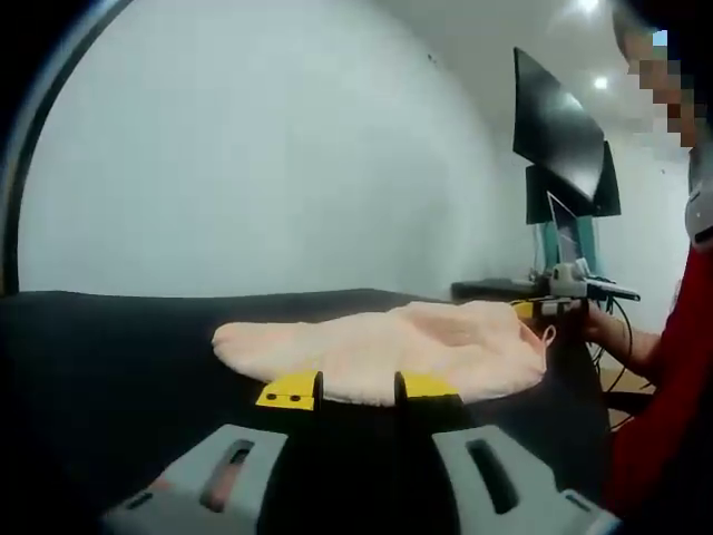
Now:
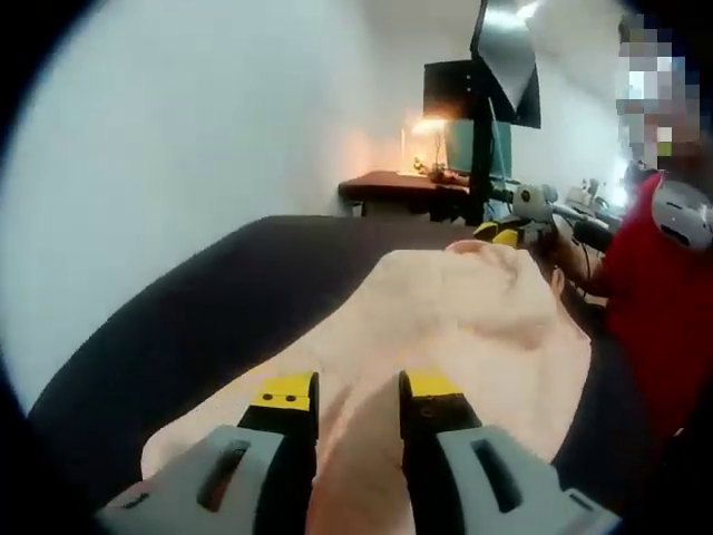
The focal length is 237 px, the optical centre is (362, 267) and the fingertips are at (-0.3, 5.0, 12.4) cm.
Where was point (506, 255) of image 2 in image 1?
[491, 304]
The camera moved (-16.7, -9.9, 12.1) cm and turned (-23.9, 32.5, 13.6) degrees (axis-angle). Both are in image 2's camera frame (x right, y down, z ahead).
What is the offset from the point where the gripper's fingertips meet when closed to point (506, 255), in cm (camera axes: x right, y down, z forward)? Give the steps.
Match in image 1: (491, 304)
Lens distortion: large, but it mostly cancels out here
With the camera's turn undone = (491, 304) rotated by (23.9, -32.5, -13.6) degrees = (340, 190)
Disparity in x = 340 - 506 = -166 px
Pixels from centre = 340 - 362 = -22 px
Depth = (focal length · move right - pixels from centre · move ahead) / disparity = (237 · (-16.7) - (-22) · 12.1) / (-166) = (-3957.9 - (-266.2)) / (-166) = -3691.7 / (-166) = 22.2 cm
Right of the camera ≈ 15.5 cm
Down from the camera ≈ -1.3 cm
Offset = (right, down, depth) - fingertips = (15.5, -1.3, 22.2) - (-0.3, 5.0, 12.4) = (15.8, -6.3, 9.8) cm
Between the fingers? no
